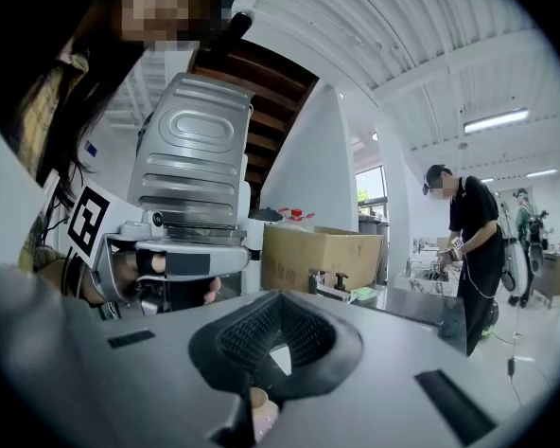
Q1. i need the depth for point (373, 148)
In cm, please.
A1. 499 cm

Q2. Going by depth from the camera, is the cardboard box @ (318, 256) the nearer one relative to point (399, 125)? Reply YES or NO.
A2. YES

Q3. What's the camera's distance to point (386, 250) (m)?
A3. 1.64 m

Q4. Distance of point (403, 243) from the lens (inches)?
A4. 47 in

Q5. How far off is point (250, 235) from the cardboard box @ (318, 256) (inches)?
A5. 34 in

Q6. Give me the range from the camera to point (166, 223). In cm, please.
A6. 48 cm

